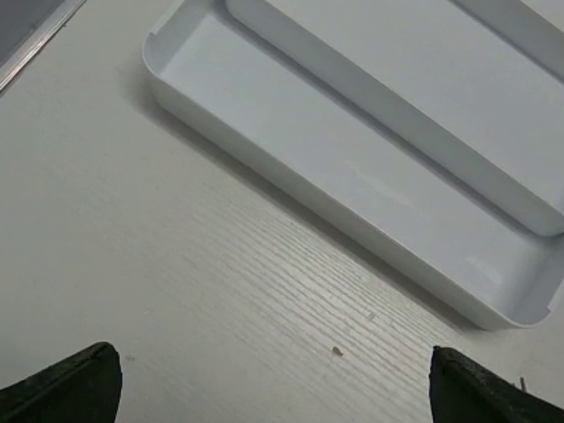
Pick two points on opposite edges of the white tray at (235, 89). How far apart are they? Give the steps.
Actual span ≈ 26.7 cm
Edges: (167, 15), (558, 295)
Apparent span = √((558 − 167)² + (295 − 15)²) = 481 px
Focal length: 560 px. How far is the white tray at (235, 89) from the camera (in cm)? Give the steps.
Distance = focal length × actual span / apparent span = 560 × 26.7 / 481 = 31.1 cm
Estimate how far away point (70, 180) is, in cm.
33.0
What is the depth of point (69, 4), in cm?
34.9
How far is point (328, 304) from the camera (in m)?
0.338
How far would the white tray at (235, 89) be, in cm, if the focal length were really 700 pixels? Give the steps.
Distance = focal length × actual span / apparent span = 700 × 26.7 / 481 = 38.9 cm
